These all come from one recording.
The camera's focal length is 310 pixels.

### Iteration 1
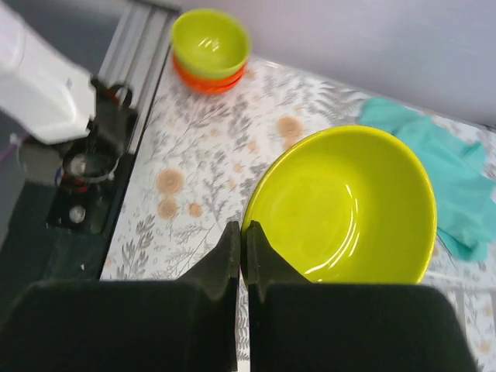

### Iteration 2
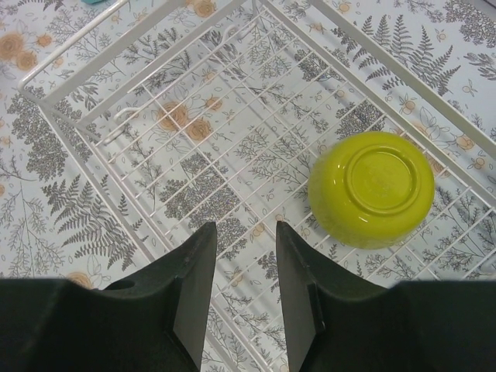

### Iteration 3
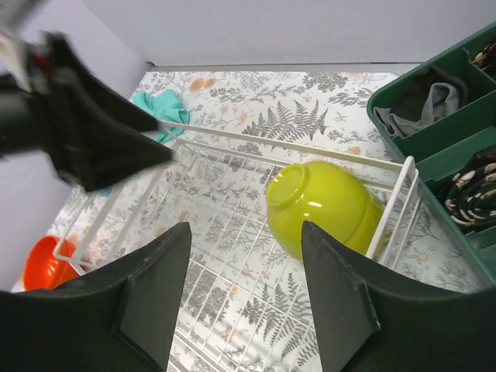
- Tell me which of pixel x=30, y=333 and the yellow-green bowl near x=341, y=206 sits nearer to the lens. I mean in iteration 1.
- Pixel x=30, y=333
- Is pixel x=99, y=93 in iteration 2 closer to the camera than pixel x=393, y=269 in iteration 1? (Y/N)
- N
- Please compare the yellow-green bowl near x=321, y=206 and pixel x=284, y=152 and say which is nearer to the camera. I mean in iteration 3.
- The yellow-green bowl near x=321, y=206
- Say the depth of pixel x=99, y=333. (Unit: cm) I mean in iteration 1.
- 3.1 centimeters
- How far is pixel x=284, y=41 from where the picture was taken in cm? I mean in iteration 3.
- 53.9 centimeters
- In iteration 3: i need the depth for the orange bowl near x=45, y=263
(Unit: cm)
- 59.6 centimeters
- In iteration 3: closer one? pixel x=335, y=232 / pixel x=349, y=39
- Pixel x=335, y=232
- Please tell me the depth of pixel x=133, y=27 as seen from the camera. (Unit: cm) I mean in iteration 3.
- 73.4 centimeters
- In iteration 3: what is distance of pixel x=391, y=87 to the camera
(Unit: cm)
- 34.3 centimeters
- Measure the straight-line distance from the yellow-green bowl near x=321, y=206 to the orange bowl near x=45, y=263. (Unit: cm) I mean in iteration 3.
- 58.0 centimeters
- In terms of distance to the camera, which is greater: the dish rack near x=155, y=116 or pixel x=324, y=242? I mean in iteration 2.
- The dish rack near x=155, y=116
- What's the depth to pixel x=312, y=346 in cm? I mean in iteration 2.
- 6.6 centimeters
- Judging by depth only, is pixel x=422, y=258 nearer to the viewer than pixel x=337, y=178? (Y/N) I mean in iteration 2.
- N
